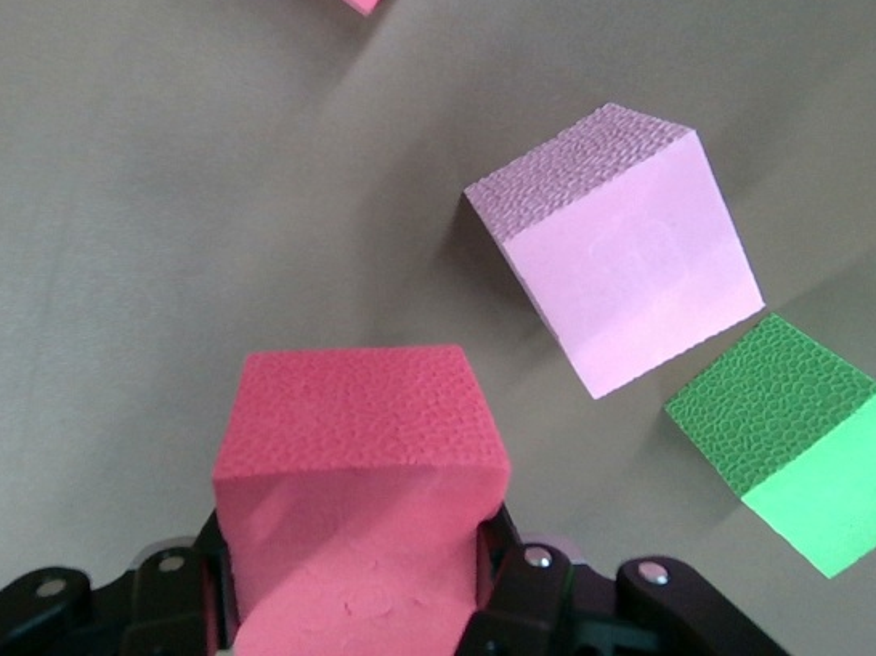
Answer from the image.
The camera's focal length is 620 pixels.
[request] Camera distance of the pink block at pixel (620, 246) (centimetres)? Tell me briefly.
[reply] From the lens, the pink block at pixel (620, 246) is about 17.5 cm away.
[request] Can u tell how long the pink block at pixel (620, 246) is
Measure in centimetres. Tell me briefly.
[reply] Tip to tip, the pink block at pixel (620, 246) measures about 8.4 cm.
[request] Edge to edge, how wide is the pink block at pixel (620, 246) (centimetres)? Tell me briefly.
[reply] The pink block at pixel (620, 246) measures 6.0 cm across.
